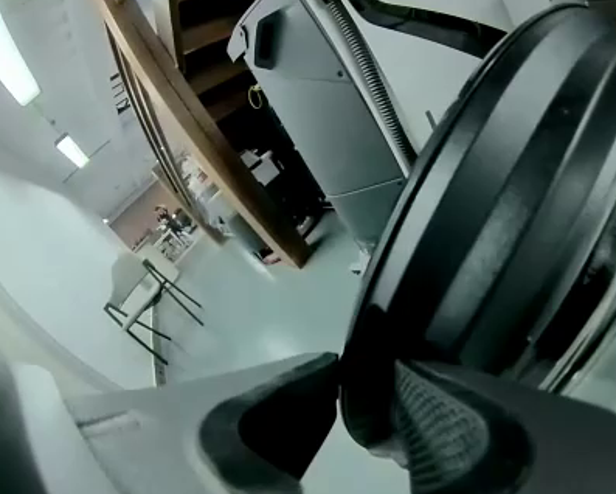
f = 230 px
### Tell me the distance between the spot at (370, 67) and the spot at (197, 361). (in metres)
1.81m or so.

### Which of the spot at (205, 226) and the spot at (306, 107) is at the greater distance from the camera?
The spot at (205, 226), it's more distant.

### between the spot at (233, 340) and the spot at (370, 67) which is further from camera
The spot at (233, 340) is more distant.

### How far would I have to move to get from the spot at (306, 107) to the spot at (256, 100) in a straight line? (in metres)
Around 1.08m.

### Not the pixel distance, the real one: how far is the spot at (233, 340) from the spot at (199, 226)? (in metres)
I get 2.11m.

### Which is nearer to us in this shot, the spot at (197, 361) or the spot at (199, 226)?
Closer: the spot at (197, 361)

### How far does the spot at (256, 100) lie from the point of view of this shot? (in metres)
Its depth is about 1.41m.

